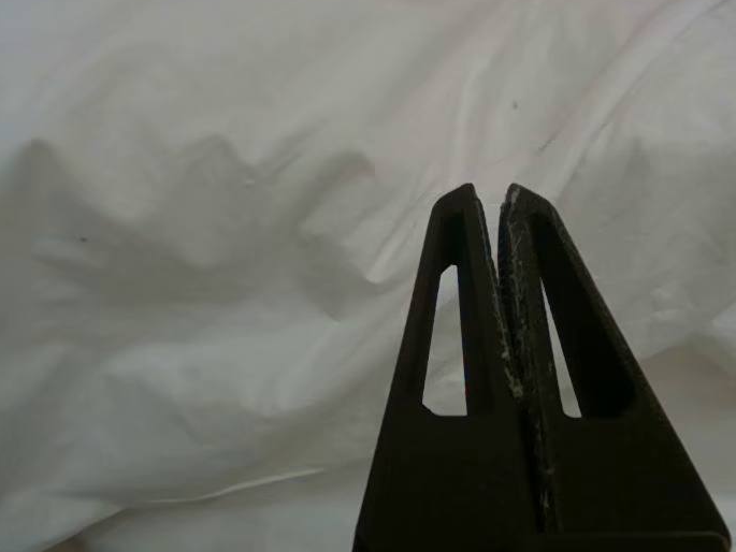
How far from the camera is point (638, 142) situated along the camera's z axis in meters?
0.256

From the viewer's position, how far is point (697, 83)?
25.7cm

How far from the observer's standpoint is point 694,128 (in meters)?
0.255

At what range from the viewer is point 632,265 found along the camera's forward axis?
27.3 cm
